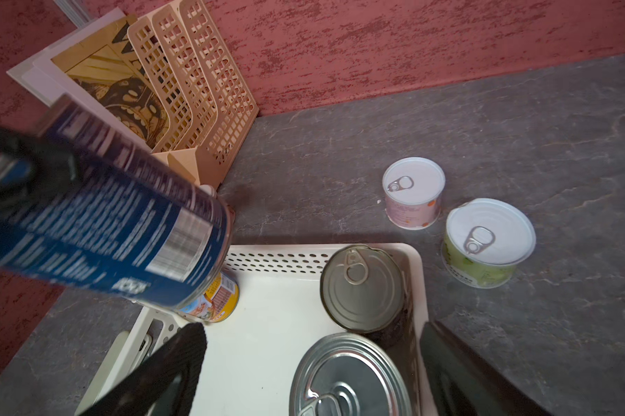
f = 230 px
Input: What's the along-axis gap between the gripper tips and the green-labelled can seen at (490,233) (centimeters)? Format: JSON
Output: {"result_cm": 14.3}
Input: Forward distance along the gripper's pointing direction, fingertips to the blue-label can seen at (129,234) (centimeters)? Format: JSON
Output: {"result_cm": 3.8}
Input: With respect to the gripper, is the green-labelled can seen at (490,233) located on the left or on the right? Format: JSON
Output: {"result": "right"}
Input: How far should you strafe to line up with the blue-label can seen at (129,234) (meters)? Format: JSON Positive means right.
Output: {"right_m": -0.094}
